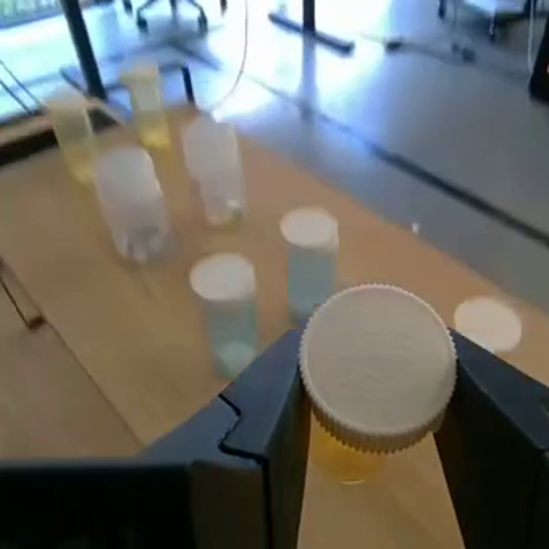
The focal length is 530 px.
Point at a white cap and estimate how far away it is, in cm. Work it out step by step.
Location: (375, 347)
Edge pixels: (378, 286), (378, 451)
Size in pixels = 451 − 286 = 165 px
Physical size ≈ 2.7 cm
Distance from the camera = focal length × physical size ÷ size in pixels = 530 × 2.7 ÷ 165 = 8.7 cm
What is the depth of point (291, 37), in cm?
315.5
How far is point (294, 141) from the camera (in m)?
2.294
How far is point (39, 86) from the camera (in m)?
2.637
